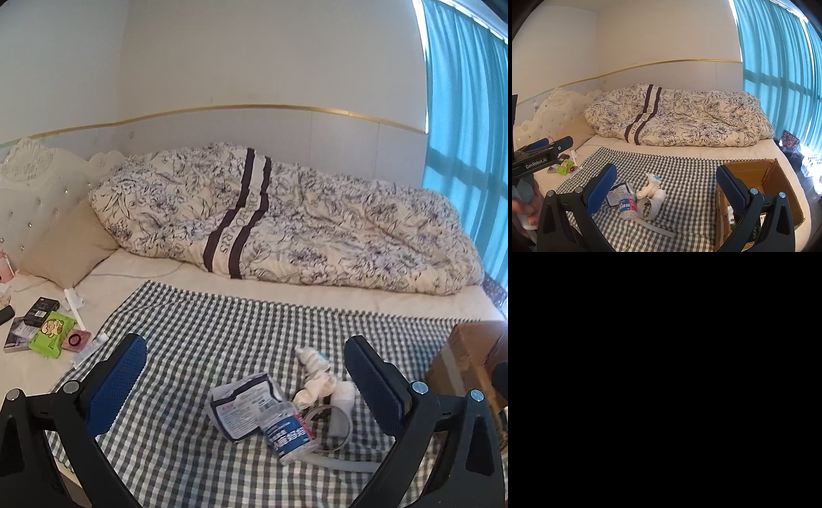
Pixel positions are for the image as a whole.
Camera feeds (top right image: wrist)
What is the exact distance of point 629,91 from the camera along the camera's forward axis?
111.2cm

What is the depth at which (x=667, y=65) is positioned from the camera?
1289mm

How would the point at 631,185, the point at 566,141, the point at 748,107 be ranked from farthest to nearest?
1. the point at 748,107
2. the point at 631,185
3. the point at 566,141

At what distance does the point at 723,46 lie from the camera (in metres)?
1.005

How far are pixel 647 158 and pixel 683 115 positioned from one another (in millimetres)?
466

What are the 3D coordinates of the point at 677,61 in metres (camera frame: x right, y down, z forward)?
(0.127, -0.806, 1.243)

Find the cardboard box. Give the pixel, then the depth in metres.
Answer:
[761,174], 0.323 metres

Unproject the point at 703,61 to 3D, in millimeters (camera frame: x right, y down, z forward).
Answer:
(418, -781, 1160)

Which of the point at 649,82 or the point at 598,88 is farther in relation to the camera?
the point at 598,88

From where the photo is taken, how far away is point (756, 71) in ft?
3.407

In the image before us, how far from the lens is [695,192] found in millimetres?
421

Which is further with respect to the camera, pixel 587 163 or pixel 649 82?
pixel 649 82

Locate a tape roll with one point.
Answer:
(647,209)

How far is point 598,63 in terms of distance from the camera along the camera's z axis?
1.516 metres

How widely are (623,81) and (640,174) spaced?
4.666 feet

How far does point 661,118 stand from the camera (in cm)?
97.4

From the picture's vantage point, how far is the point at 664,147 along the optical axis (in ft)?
2.447

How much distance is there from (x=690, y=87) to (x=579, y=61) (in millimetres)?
1642

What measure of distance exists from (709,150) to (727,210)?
18.41 inches

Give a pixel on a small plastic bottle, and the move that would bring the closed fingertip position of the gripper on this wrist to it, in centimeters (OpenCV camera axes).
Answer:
[627, 208], offset (-12.6, 21.4, 18.1)
